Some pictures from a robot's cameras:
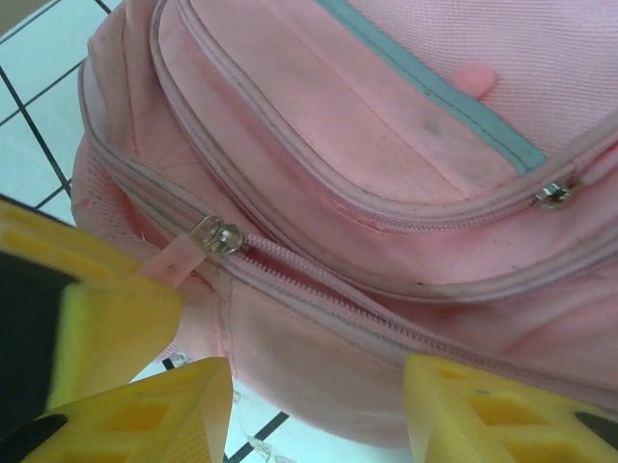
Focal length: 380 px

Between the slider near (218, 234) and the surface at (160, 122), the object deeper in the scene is the surface at (160, 122).
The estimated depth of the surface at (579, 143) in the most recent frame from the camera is 120 millimetres.
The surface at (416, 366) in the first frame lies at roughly 83 millimetres from the camera.
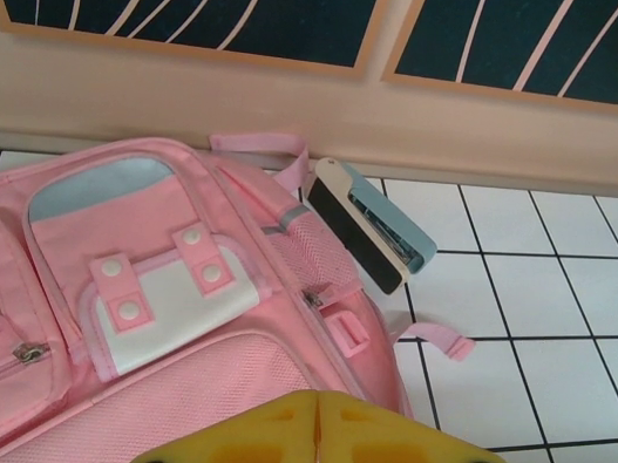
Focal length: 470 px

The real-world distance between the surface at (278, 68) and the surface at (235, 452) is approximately 434 millimetres.
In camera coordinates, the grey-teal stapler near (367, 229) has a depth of 447 millimetres.
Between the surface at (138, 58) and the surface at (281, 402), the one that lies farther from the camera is the surface at (138, 58).
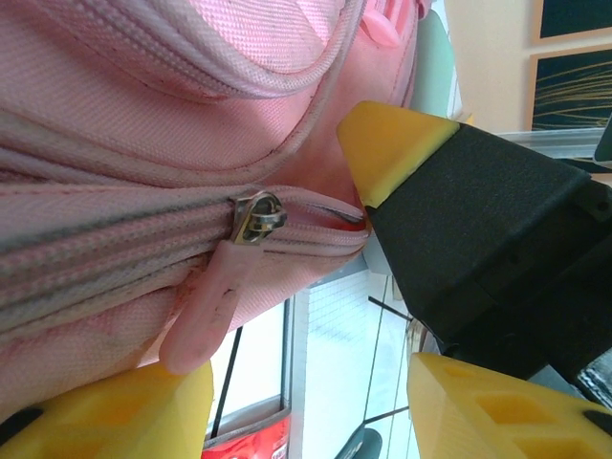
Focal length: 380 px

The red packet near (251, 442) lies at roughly 164 millimetres from the camera.
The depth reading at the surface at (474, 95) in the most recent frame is 683 millimetres.
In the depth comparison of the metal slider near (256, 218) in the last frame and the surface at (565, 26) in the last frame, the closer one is the metal slider near (256, 218) in the last frame.
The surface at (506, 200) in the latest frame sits 100 millimetres from the camera.
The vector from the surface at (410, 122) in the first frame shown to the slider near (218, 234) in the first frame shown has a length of 78 millimetres.
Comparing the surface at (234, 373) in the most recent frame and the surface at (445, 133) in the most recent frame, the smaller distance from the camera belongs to the surface at (445, 133) in the most recent frame.
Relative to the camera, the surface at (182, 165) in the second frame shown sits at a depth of 389 millimetres.
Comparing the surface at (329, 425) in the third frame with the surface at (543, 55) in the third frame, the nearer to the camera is the surface at (329, 425) in the third frame.
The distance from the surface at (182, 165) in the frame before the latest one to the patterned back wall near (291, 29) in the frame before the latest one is 162 millimetres.
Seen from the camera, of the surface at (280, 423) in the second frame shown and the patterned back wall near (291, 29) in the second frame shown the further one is the patterned back wall near (291, 29) in the second frame shown.
